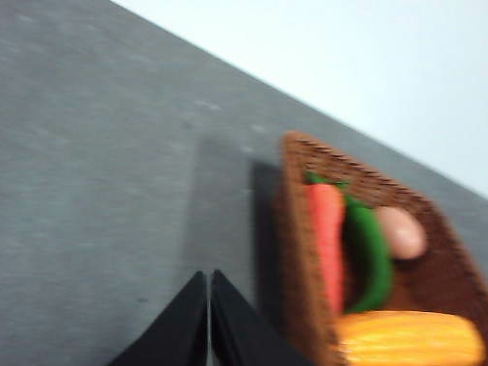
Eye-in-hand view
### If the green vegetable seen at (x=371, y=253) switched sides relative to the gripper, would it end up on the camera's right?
no

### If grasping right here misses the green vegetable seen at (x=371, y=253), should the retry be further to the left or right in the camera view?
right

